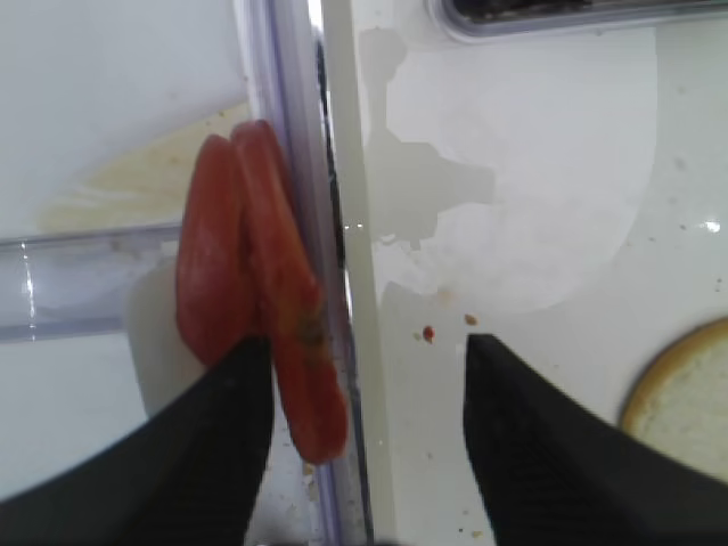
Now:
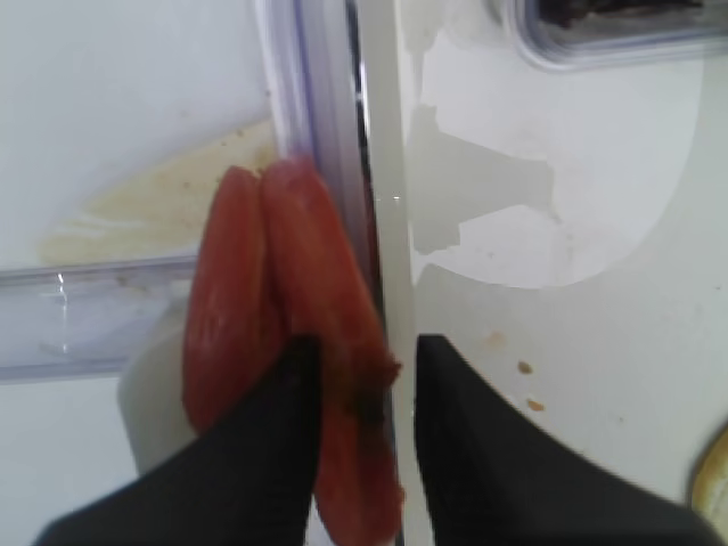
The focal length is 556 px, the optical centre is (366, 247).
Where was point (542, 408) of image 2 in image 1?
hidden
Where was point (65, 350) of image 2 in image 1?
[61, 311]
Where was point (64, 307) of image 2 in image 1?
[61, 271]
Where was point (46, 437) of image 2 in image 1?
[40, 395]
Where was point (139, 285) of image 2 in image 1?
[130, 250]
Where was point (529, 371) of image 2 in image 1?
[474, 322]
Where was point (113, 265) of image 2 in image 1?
[107, 231]
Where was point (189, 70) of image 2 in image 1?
[178, 58]
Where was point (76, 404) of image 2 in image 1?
[70, 362]
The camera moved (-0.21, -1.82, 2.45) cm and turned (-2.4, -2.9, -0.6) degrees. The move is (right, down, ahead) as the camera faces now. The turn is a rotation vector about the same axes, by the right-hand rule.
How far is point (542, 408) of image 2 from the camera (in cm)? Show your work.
In image 1: hidden, so can't triangulate
Depth by eye ≈ 17.2 cm
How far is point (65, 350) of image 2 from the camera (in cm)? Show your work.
In image 1: (61, 311)
Lens distortion: small
With the camera's turn undone = (61, 311) rotated by (2.4, 2.9, 0.6) degrees = (97, 283)
Parallax in y = 283 - 350 = -67 px
Pixels from centre = 283 - 247 = 36 px
Depth = (focal length × move down - pixels from centre × move ahead) / parallax = (556 × (-1.82) - 36 × 2.45) / (-67) = (-1011.92 - 88.2) / (-67) = -1100.12 / (-67) = 16.4 cm
